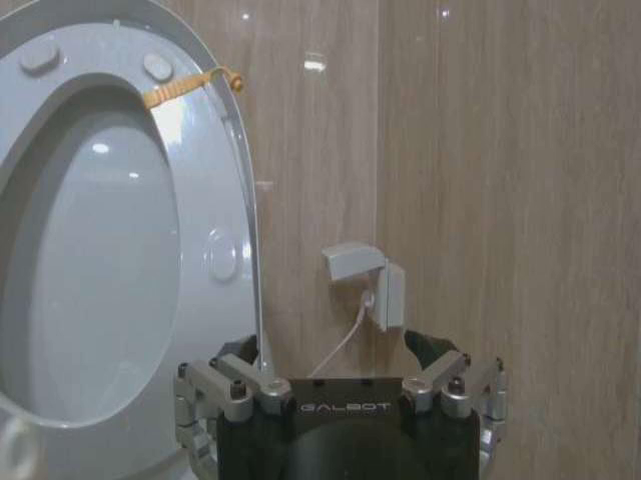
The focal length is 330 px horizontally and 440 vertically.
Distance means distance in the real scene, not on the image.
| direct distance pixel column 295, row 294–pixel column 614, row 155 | 0.55 m |
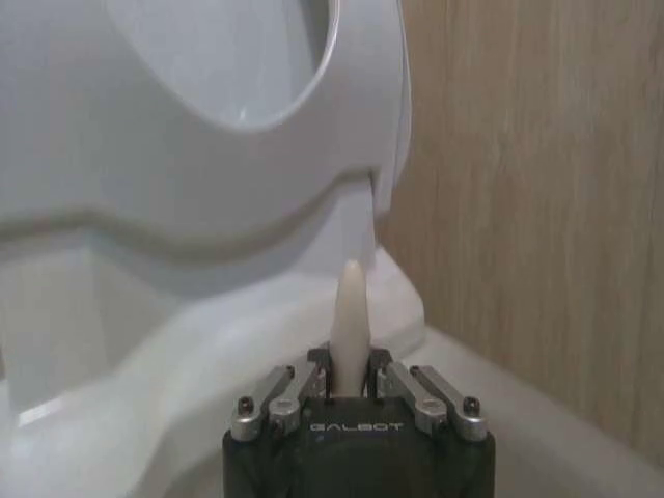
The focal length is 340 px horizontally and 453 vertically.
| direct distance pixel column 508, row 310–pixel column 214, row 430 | 0.54 m |
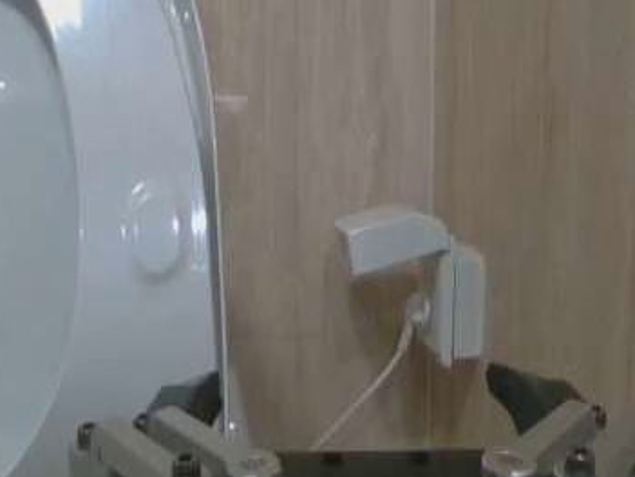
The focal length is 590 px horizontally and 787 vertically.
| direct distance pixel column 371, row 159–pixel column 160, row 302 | 0.43 m |
